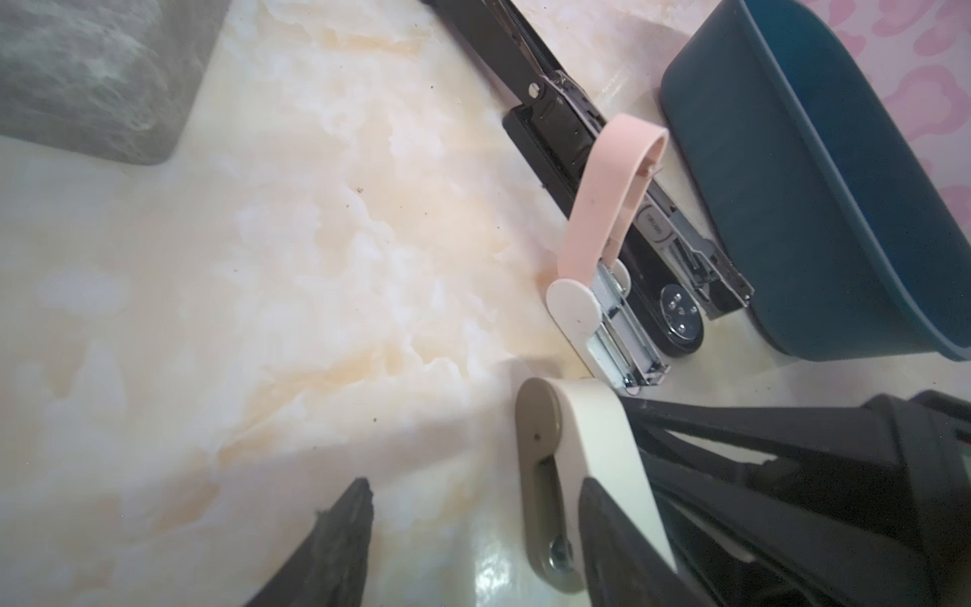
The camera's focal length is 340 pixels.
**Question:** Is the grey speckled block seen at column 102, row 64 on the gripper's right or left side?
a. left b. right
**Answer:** a

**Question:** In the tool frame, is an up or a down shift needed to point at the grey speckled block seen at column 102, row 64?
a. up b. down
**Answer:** a

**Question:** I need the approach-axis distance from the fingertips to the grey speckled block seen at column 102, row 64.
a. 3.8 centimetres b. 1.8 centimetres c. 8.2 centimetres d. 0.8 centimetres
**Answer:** a

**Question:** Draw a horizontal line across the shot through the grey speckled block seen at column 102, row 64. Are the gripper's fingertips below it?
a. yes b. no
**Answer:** a

